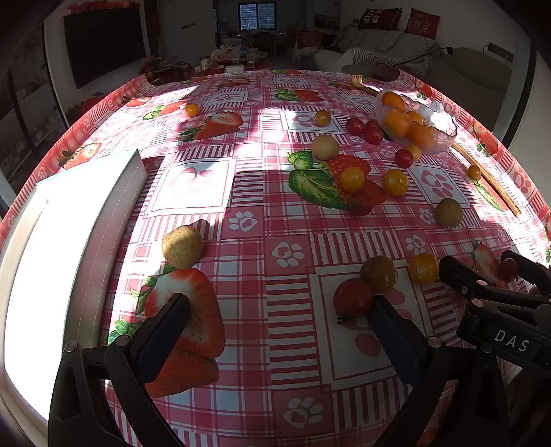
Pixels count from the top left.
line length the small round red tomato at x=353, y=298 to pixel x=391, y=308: 0.021 m
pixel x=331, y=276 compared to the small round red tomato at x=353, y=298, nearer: the small round red tomato at x=353, y=298
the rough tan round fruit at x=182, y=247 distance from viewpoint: 0.114 m
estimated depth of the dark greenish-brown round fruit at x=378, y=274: 0.104 m
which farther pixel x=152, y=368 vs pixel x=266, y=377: pixel x=266, y=377
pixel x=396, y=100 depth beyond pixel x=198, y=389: 0.128 m
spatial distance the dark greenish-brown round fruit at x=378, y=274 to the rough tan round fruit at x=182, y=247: 0.111 m
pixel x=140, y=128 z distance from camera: 0.266 m
